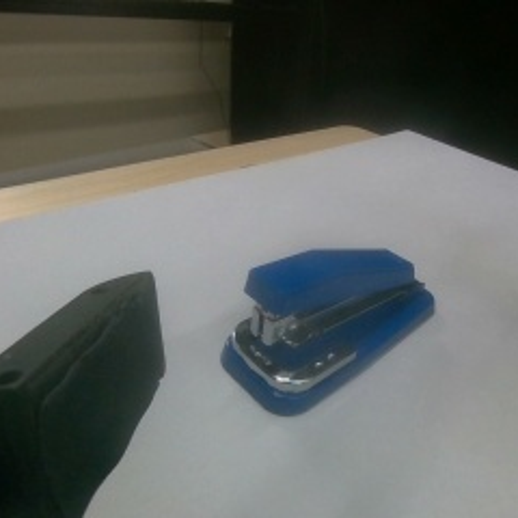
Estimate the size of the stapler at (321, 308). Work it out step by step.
True size ≈ 11.2 cm
Opposite edges: (231, 376), (393, 254)
Apparent size = sqrt((393 - 231)^2 + (376 - 254)^2) = 203 px
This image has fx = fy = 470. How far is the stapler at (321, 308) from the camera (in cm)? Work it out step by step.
Distance = focal length * true size / apparent size = 470 * 11.2 / 203 = 25.9 cm
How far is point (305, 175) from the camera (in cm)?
46.2
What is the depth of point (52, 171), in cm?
138.3
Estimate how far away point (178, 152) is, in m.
1.662
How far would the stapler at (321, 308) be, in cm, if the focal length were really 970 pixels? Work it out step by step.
Distance = focal length * true size / apparent size = 970 * 11.2 / 203 = 53.5 cm
